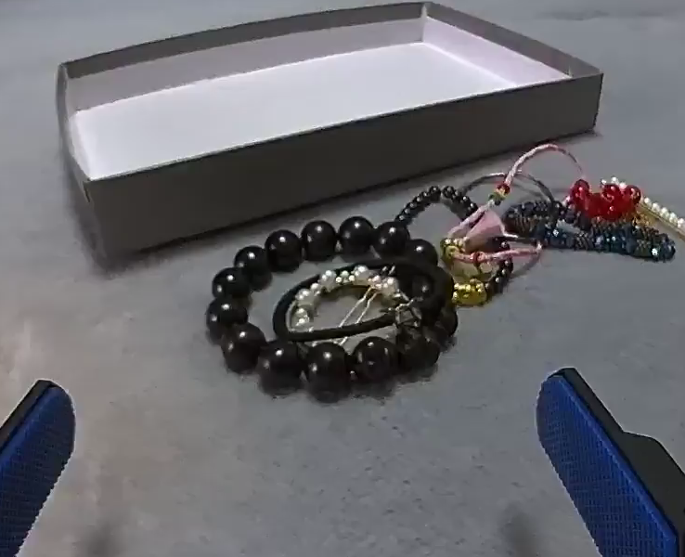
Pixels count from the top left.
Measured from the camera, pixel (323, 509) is 14.1 centimetres away.
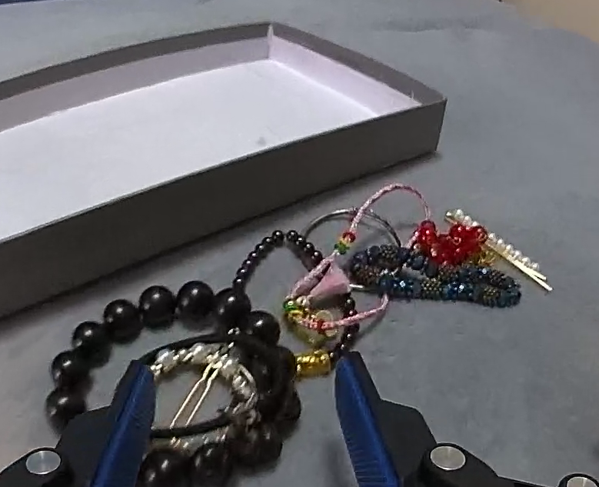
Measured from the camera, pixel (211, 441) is 13.0 centimetres away.
